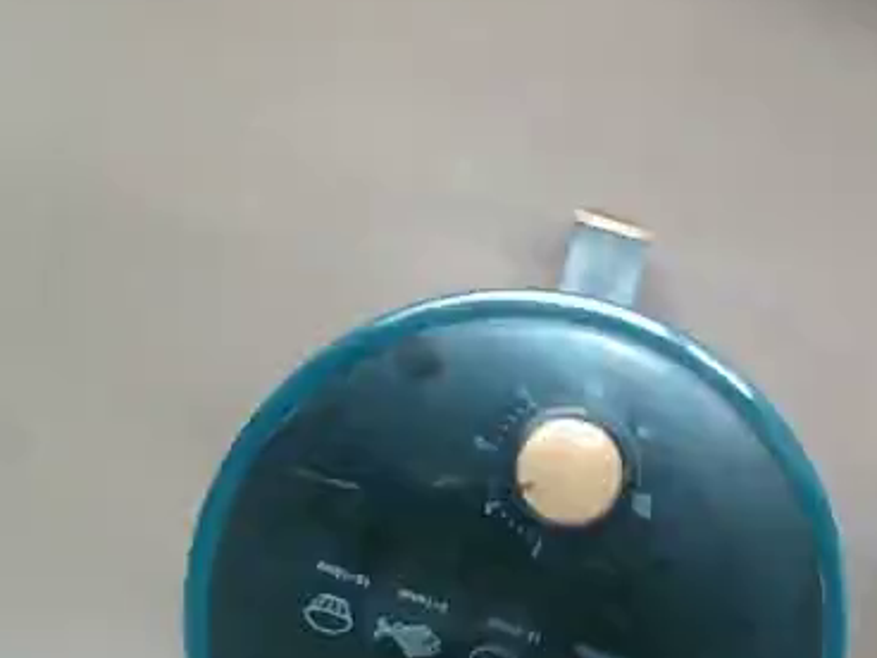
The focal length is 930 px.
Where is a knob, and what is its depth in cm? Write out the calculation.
Position in the image: (568, 458)
Edge pixels: (515, 472), (623, 472)
Span in pixels = 623 − 515 = 108 px
Real span ≈ 3.1 cm
Distance from the camera = focal length × real span ÷ span in pixels = 930 × 3.1 ÷ 108 = 26.7 cm
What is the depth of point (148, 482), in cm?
54.6
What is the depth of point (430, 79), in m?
0.529
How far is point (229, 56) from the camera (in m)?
0.526
